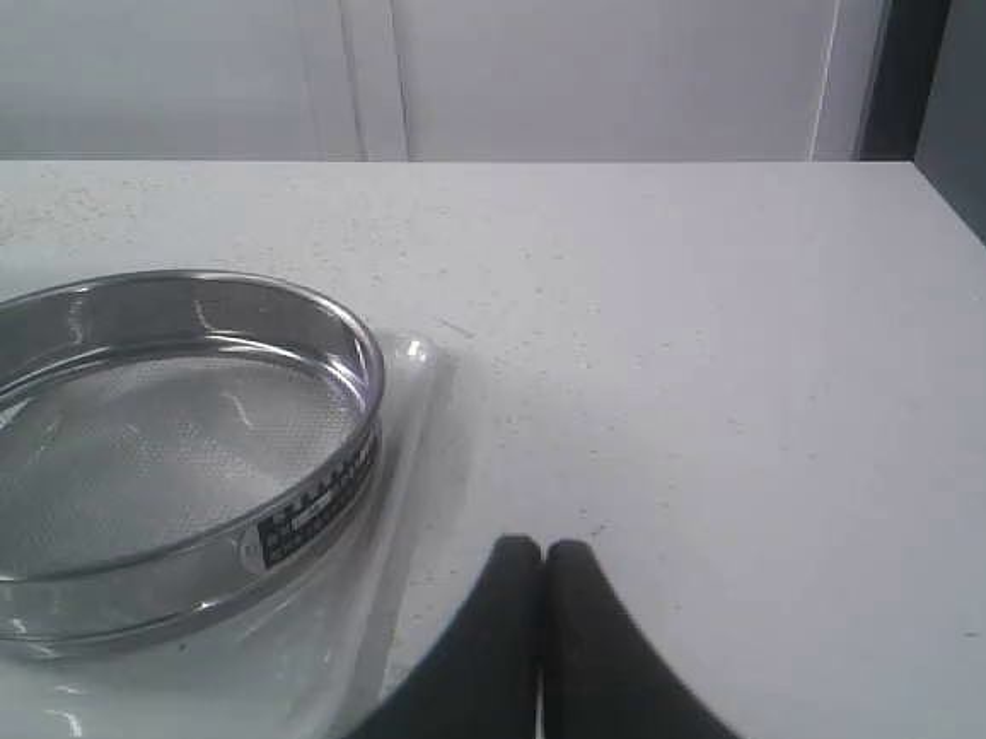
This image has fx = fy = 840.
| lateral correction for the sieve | left |
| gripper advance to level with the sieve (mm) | 295 |
